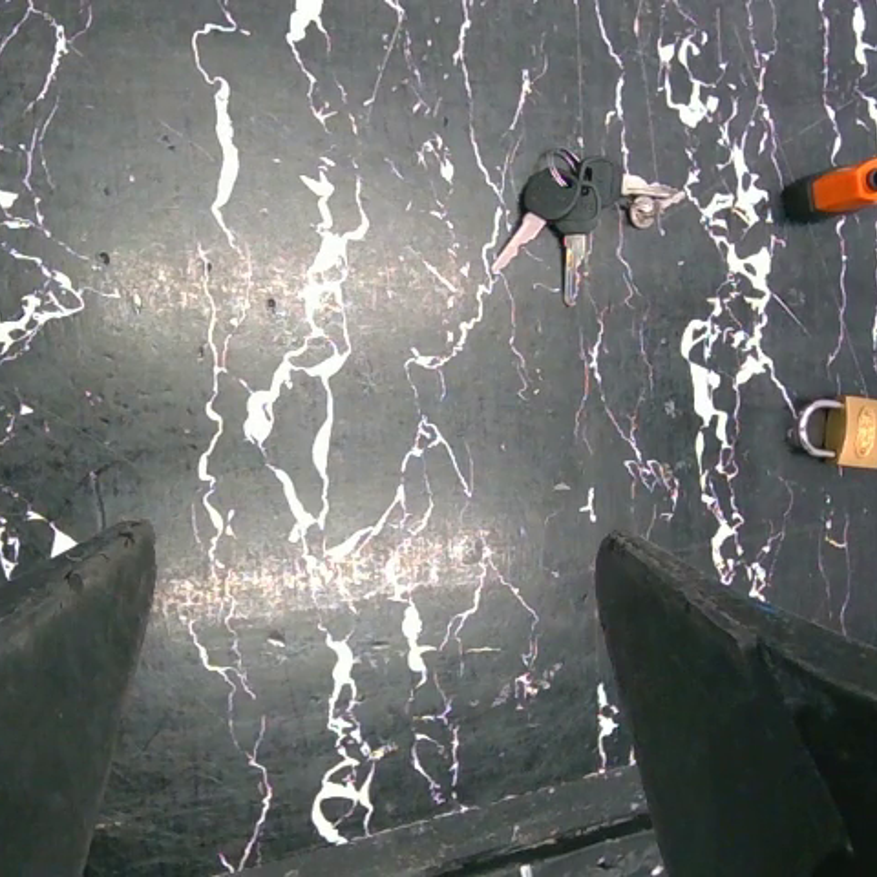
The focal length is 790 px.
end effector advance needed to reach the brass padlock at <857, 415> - 0.191 metres
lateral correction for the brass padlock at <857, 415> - Right
